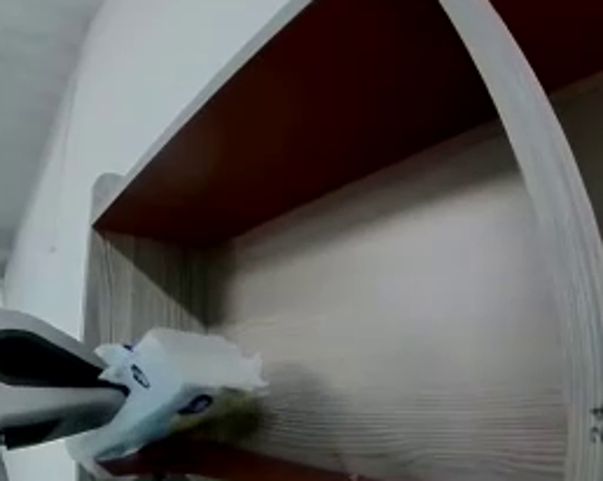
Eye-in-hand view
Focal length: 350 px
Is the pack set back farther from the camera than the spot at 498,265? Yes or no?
no
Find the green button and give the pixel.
I don't see any green button in this image.
